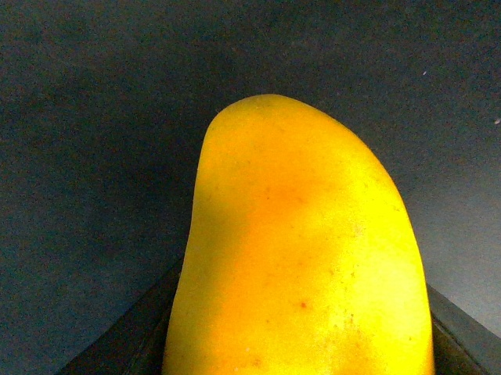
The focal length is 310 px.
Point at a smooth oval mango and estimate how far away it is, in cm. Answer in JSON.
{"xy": [305, 258], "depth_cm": 6.2}
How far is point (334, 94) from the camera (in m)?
0.14
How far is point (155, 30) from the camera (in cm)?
15.1
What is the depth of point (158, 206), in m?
0.14
